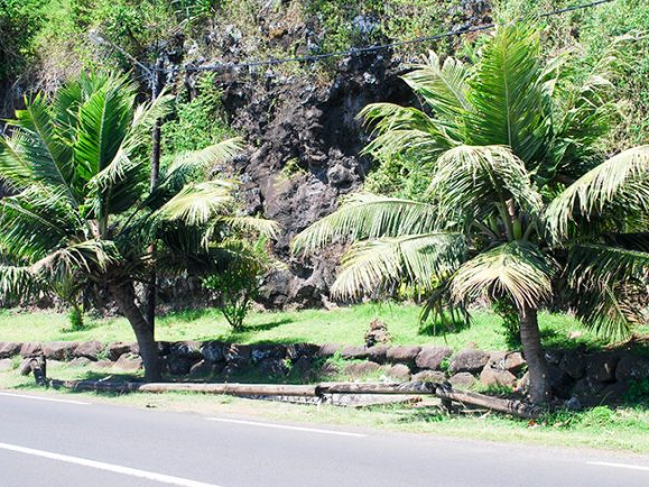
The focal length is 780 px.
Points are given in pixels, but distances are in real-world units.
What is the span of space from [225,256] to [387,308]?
353 cm

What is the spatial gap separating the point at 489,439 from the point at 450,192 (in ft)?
10.4

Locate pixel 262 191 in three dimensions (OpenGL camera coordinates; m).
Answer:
(-1.60, 1.35, -20.15)

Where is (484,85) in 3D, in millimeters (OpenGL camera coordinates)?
(2028, 1992, -9793)

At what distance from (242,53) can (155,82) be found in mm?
5943

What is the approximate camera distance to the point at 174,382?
50.8 feet

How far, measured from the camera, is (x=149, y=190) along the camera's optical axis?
15661 mm

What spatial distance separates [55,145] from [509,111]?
8633mm

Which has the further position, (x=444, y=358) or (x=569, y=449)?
(x=444, y=358)

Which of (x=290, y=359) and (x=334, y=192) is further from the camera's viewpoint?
(x=334, y=192)

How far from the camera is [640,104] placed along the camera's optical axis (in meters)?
14.4

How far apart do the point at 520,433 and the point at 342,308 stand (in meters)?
8.88

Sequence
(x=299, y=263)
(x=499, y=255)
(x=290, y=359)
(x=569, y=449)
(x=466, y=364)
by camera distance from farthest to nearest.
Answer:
(x=299, y=263)
(x=290, y=359)
(x=466, y=364)
(x=499, y=255)
(x=569, y=449)

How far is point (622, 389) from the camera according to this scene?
34.1 ft

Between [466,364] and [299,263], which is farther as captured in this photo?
[299,263]

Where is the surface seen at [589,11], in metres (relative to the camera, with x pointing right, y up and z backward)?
(5.66, 4.96, -16.56)

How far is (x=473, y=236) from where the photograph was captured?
11011 millimetres

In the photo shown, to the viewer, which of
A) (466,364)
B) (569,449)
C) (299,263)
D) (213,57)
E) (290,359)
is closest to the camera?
(569,449)

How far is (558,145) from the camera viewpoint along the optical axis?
403 inches

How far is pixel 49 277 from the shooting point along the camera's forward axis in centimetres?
1345

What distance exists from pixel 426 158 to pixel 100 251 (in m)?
6.12

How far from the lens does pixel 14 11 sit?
1097 inches

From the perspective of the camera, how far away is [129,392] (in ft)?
46.7
